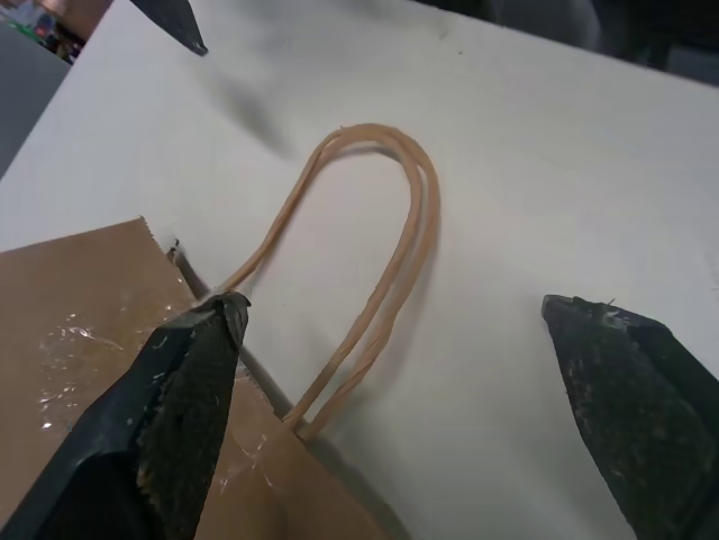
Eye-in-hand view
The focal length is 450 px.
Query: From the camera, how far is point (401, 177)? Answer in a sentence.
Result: I'd estimate 14.8 cm.
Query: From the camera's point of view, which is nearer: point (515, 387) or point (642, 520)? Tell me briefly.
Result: Should be point (642, 520).
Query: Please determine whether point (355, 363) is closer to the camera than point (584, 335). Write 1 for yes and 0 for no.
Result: 0
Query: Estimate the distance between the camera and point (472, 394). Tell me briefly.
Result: About 10.9 cm from the camera.
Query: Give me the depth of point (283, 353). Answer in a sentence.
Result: It's about 14.8 cm away.
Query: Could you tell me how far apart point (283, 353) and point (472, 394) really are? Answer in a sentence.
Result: The distance is about 6.6 cm.
